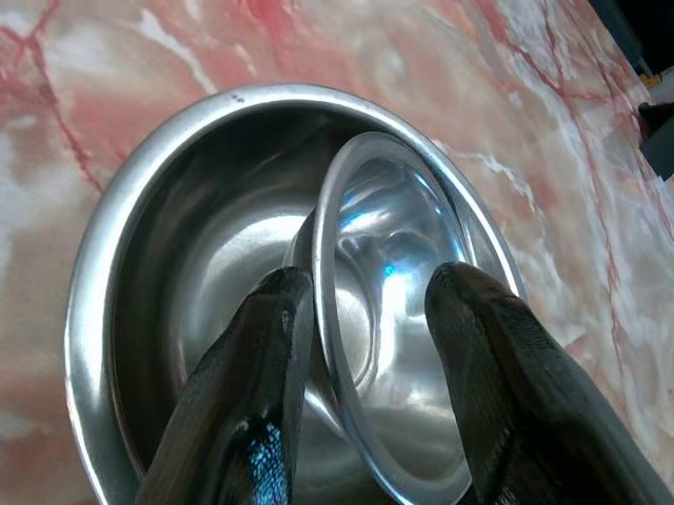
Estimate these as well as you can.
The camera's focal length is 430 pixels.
How much distance separates the camera from the smaller steel bowl @ [390, 264] (inches)?
Answer: 6.6 inches.
How far away does the spot at [141, 28] sit from the point where this was shot (inches)?
Answer: 6.6 inches.
Camera-to-spot at [504, 338] range (inches)?
Answer: 2.6 inches.
Give the 3D distance separating the spot at [504, 338] and the spot at [141, 28]. Measure in inches.
Answer: 7.0 inches.
What's nearer the camera in this picture, the spot at [580, 67] or the spot at [657, 395]?
Answer: The spot at [657, 395].
Looking at this photo, is the spot at [654, 301] or the spot at [125, 44] farther from where the picture was taken?
Answer: The spot at [654, 301].
How far into the scene is the spot at [480, 91], counting from the camera (inches)?
Answer: 12.7 inches.
